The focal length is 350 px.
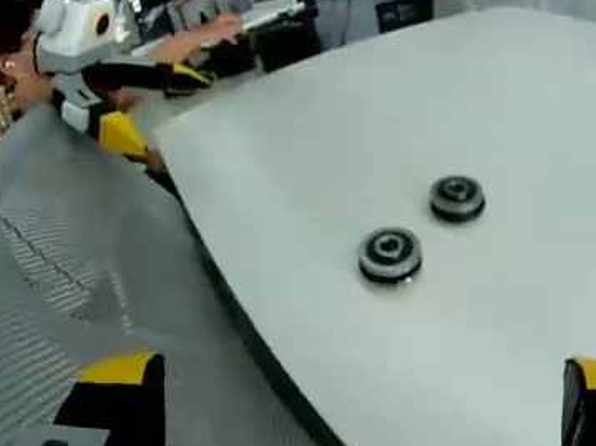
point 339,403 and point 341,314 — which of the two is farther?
point 341,314

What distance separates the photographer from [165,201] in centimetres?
37.7

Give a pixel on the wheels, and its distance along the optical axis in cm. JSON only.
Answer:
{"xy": [392, 254], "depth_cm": 21.7}

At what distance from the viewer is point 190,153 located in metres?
0.47

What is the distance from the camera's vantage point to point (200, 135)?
516 mm

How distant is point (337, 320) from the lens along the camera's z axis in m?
0.22

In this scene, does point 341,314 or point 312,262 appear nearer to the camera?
point 341,314

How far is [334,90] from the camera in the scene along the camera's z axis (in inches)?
20.32

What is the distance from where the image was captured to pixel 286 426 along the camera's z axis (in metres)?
0.18

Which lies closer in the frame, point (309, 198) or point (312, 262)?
point (312, 262)

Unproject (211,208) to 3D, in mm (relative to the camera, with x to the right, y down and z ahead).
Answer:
(-89, -14, 353)

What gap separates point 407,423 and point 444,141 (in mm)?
279

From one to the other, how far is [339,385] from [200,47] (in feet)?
2.38

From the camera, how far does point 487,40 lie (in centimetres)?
58.8

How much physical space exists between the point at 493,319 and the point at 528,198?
0.12 metres

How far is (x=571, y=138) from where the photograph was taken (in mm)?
280

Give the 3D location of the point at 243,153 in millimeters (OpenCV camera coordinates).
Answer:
(-70, -85, 427)

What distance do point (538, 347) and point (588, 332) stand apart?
1.39 inches
